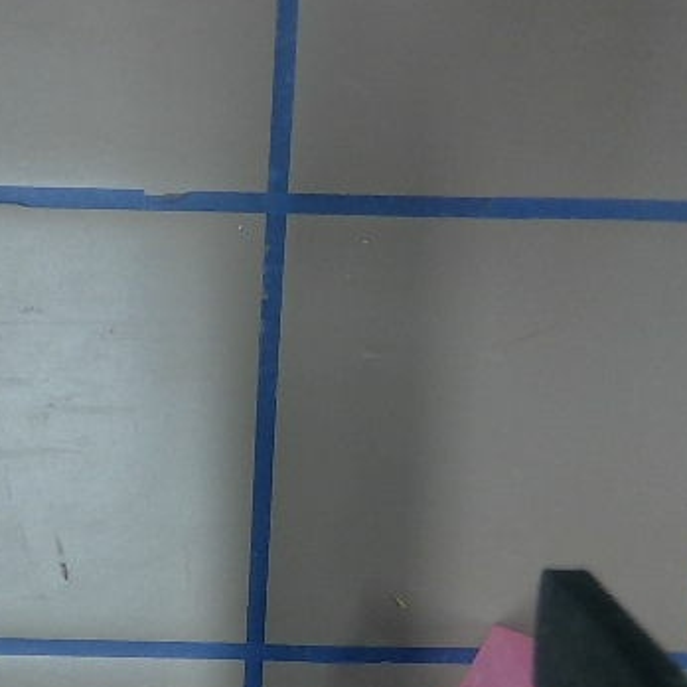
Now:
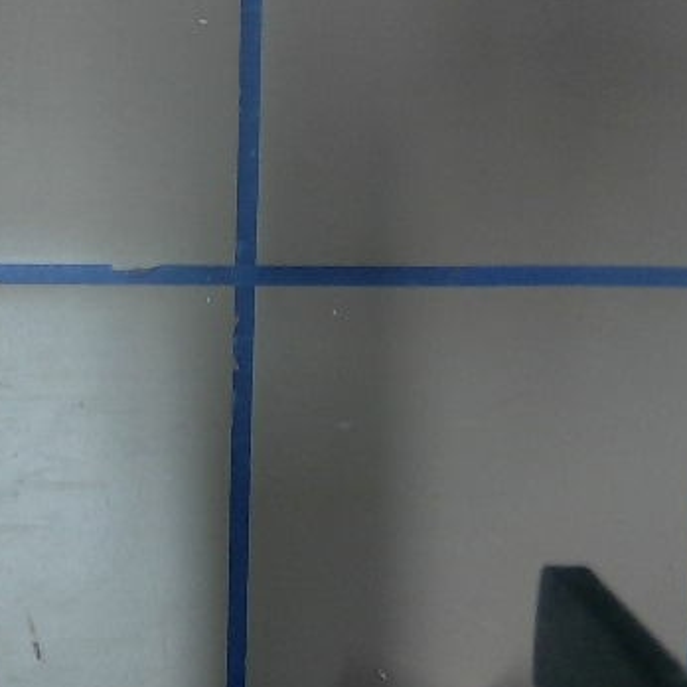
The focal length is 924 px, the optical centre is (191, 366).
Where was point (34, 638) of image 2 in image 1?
[62, 559]
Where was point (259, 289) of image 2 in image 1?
[291, 217]
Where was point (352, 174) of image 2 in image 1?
[387, 103]
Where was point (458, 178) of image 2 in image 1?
[495, 109]
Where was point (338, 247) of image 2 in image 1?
[371, 177]
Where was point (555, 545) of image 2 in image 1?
[576, 482]
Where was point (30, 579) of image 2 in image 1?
[59, 500]
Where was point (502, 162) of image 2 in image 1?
[539, 93]
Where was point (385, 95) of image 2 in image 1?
[424, 22]
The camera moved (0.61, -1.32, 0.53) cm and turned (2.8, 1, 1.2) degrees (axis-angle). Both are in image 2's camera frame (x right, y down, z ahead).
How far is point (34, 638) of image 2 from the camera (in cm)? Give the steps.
In image 1: (62, 559)
Lens distortion: small
Corrected for the turn = (62, 559) rotated by (-2.8, -1, -1.2) degrees = (49, 610)
Shift in y = 610 - 638 = -28 px
Pixels from centre = 610 - 366 = 244 px
Depth = (focal length * move down - pixels from centre * move ahead) / shift = (924 * (-1.32) - 244 * 0.53) / (-28) = (-1219.68 - 129.32) / (-28) = -1349 / (-28) = 48.2 cm
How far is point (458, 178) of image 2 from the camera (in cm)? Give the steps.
In image 1: (495, 109)
Lens distortion: small
Corrected for the turn = (495, 109) rotated by (-2.8, -1, -1.2) degrees = (469, 152)
Shift in y = 152 - 178 = -26 px
Pixels from centre = 152 - 366 = -214 px
Depth = (focal length * move down - pixels from centre * move ahead) / shift = (924 * (-1.32) - (-214) * 0.53) / (-26) = (-1219.68 - (-113.42)) / (-26) = -1106.26 / (-26) = 42.5 cm
